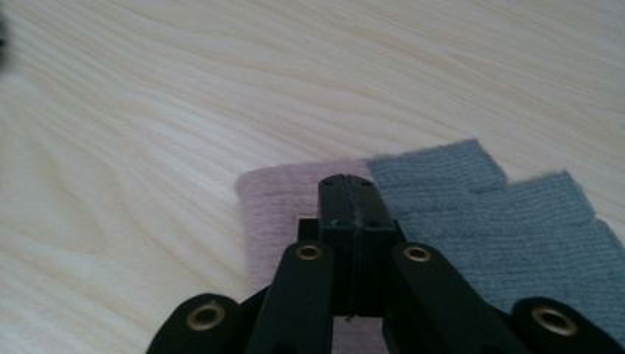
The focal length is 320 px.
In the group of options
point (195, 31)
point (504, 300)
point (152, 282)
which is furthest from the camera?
point (195, 31)

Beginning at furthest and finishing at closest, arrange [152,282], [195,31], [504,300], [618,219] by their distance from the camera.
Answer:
[195,31] > [618,219] > [152,282] > [504,300]

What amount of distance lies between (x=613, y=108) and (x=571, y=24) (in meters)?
0.070

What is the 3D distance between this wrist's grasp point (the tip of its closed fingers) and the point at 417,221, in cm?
3.4

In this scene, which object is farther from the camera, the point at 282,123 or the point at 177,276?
the point at 282,123

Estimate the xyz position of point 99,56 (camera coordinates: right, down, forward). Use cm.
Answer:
(-12.0, -6.8, 17.9)

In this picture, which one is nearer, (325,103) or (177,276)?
(177,276)

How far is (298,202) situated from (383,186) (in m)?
0.038

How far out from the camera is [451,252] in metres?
0.113

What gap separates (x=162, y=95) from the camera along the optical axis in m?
0.169

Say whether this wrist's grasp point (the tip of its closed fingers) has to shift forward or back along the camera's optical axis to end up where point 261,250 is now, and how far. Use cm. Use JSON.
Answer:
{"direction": "forward", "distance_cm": 2.1}

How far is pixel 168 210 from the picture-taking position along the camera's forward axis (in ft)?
0.460

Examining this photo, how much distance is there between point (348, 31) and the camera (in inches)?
7.88

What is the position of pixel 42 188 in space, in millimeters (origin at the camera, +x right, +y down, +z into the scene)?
(-120, 5, 141)

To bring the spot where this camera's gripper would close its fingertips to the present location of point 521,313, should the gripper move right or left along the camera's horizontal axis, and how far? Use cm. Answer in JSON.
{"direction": "right", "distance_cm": 2.7}

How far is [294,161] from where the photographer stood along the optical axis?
0.510ft

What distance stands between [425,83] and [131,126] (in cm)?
16.0

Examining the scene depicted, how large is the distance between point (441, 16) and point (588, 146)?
0.383 feet

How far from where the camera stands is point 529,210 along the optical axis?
0.130 meters

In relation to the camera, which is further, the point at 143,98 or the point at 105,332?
the point at 143,98

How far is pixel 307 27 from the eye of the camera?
200 millimetres

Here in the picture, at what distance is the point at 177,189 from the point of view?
0.145 metres

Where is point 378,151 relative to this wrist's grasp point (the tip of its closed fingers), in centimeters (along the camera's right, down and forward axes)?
(2.4, -1.9, 4.9)

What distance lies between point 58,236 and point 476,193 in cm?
17.5

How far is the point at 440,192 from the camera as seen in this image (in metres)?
0.129

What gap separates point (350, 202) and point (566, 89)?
18.2cm

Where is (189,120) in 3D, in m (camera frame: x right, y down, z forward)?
(-0.063, -0.029, 0.163)
